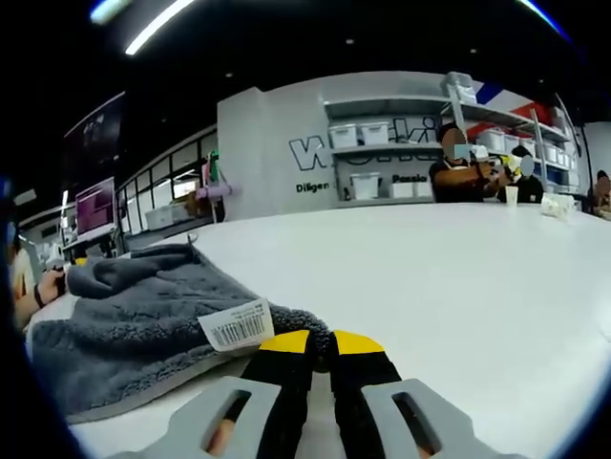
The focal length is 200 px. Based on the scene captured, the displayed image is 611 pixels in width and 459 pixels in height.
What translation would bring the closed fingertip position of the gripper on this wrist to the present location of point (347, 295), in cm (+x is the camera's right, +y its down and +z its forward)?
(2.0, 0.3, 8.0)

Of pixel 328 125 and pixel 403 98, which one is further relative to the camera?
pixel 328 125

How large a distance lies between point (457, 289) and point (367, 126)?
204.0cm

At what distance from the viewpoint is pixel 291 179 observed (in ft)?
8.915

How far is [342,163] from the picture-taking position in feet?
8.203

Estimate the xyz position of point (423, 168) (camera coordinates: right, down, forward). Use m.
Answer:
(1.405, -0.952, 2.306)

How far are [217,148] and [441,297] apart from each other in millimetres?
4223

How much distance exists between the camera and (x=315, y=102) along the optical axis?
237.2 centimetres

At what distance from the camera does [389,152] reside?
2.344 m

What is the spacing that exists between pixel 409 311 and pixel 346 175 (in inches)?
100.87

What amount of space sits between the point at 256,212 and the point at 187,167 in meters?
2.446

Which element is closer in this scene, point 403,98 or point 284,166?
point 403,98

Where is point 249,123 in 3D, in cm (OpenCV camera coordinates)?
(-98.4, -169.0, 246.2)

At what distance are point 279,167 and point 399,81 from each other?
219.3 centimetres

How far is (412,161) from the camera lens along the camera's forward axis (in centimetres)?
231.1

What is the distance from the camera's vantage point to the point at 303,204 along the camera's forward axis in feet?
9.126

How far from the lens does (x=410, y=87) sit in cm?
201.6

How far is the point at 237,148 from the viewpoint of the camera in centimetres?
256.9

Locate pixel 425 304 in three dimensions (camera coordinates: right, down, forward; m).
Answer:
(0.102, 0.060, 0.165)

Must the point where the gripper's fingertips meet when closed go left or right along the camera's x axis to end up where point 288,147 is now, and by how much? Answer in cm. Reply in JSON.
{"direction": "left", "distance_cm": 41.3}

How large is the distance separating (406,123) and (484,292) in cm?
278.8

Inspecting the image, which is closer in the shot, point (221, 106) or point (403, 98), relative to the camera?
point (403, 98)

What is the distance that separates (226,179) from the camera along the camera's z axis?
2.692m

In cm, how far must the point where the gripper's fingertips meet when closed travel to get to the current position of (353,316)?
5.1
